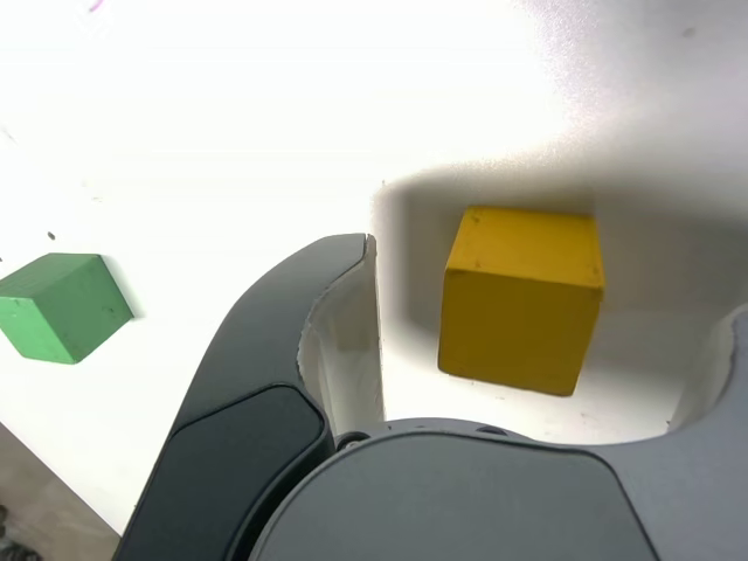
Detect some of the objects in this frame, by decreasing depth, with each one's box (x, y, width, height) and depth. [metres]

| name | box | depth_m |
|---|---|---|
| green cube | [0, 254, 132, 109] | 0.211 |
| yellow cube | [438, 207, 166, 188] | 0.120 |

